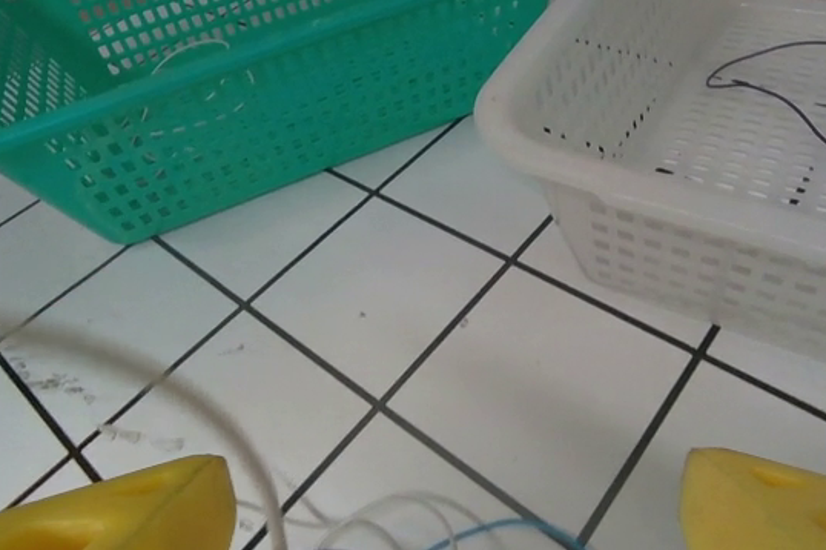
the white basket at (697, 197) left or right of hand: right
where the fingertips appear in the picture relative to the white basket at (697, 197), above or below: below
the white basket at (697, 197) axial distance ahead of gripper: 4.0 inches
